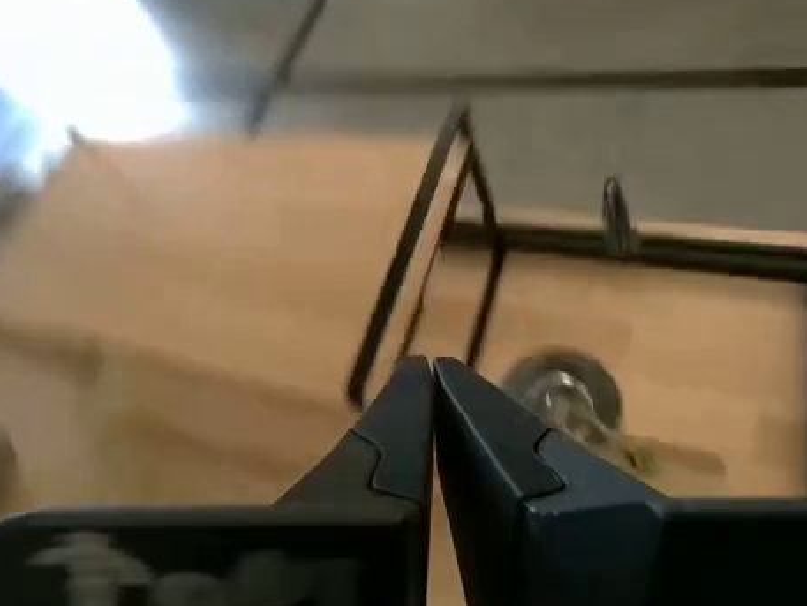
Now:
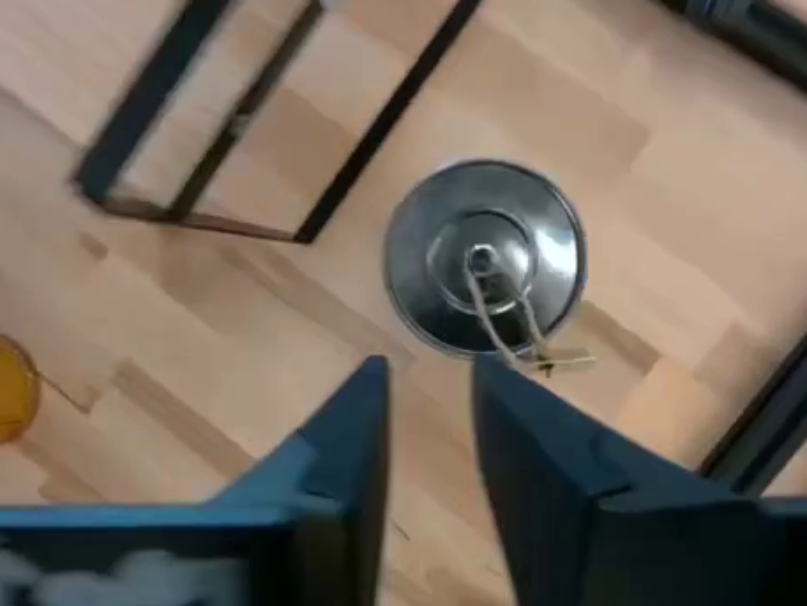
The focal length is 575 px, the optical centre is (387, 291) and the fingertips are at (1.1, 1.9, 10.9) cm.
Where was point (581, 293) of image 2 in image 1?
[623, 417]
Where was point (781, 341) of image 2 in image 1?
[800, 413]
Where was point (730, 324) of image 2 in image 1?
[756, 415]
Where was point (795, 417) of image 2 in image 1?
out of view
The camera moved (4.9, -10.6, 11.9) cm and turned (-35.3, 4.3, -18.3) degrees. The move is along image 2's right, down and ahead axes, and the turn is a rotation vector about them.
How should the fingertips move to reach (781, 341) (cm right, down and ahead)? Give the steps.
In image 1: (800, 413)
Lens distortion: small
With the camera's turn undone = (800, 413) rotated by (35.3, -4.3, 18.3) degrees = (737, 170)
Disparity in y = 170 - 341 = -171 px
Pixels from centre = 170 - 291 = -121 px
Depth = (focal length · move down - pixels from centre · move ahead) / disparity = (575 · (-10.6) - (-121) · 11.9) / (-171) = (-6095 - (-1439.9)) / (-171) = -4655.1 / (-171) = 27.2 cm
Right of the camera ≈ 18.9 cm
Down from the camera ≈ 2.4 cm
From the fingertips = (right, down, depth) - fingertips = (18.9, 2.4, 27.2) - (1.1, 1.9, 10.9) = (17.8, 0.5, 16.3) cm
Is that point where the fingertips would close? no
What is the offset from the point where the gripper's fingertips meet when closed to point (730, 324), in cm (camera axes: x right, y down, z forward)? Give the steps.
In image 1: (756, 415)
Lens distortion: small
With the camera's turn undone = (756, 415) rotated by (35.3, -4.3, 18.3) degrees = (700, 159)
Disparity in y = 159 - 324 = -165 px
Pixels from centre = 159 - 291 = -132 px
Depth = (focal length · move down - pixels from centre · move ahead) / disparity = (575 · (-10.6) - (-132) · 11.9) / (-165) = (-6095 - (-1570.8)) / (-165) = -4524.2 / (-165) = 27.4 cm
Right of the camera ≈ 16.5 cm
Down from the camera ≈ 1.6 cm
From the fingertips = (right, down, depth) - fingertips = (16.5, 1.6, 27.4) - (1.1, 1.9, 10.9) = (15.4, -0.3, 16.5) cm
Is that point where the fingertips would close? no
